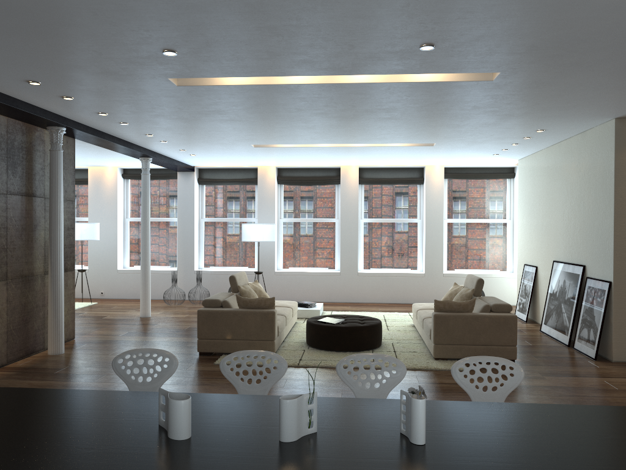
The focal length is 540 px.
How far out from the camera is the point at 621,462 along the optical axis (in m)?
2.06

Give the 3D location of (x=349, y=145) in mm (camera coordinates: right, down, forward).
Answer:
(618, -1497, 9059)

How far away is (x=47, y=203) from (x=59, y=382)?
8.52 feet

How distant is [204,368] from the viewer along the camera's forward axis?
628cm

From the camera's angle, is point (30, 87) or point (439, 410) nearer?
point (439, 410)

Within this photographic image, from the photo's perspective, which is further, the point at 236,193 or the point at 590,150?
the point at 236,193

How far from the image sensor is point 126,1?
331cm

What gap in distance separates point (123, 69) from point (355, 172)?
7.62 m

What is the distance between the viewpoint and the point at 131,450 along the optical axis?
7.04 feet

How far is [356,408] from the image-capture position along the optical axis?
2.67 m

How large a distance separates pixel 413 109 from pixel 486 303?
2.64m

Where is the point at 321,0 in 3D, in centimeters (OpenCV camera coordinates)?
(5, -142, 329)

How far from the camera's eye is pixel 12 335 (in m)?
6.45

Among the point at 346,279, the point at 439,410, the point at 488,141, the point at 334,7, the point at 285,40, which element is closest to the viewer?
the point at 439,410

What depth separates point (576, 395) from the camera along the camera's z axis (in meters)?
5.30

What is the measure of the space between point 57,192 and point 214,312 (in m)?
2.52

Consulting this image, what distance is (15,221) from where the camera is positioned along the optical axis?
6.50 m

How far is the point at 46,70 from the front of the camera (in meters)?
4.76

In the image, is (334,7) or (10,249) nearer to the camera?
(334,7)

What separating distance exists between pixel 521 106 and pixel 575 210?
99.9 inches

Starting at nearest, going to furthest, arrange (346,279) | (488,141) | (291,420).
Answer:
(291,420) → (488,141) → (346,279)

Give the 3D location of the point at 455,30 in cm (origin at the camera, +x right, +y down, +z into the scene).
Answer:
(99, -142, 377)

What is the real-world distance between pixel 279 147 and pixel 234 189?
3589 millimetres
